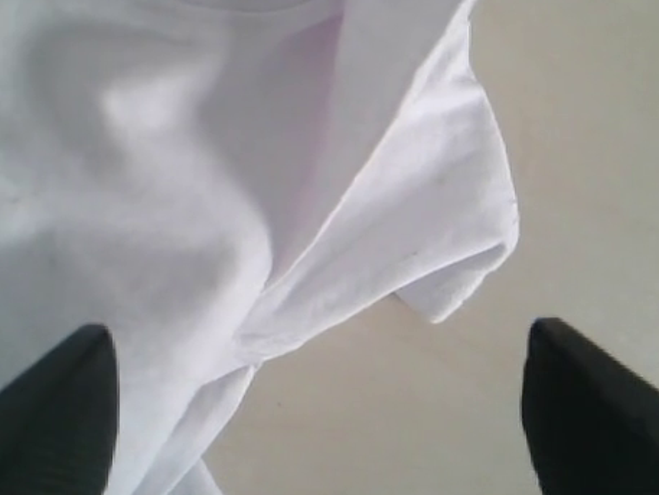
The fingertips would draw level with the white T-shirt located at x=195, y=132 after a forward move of 144 mm.
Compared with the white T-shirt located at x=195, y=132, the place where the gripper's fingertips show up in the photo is lower.
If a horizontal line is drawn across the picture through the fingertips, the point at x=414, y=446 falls below it.
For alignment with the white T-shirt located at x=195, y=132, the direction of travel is left.
